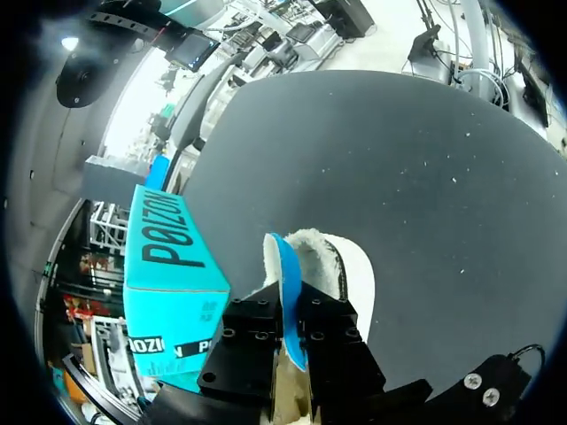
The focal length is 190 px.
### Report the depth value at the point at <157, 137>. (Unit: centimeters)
365.1

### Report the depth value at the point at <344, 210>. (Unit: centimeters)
17.0

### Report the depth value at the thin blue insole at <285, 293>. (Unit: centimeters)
9.4

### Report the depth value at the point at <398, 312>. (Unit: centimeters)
11.7

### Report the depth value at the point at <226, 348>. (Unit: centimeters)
5.9

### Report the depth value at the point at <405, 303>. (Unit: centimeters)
11.6

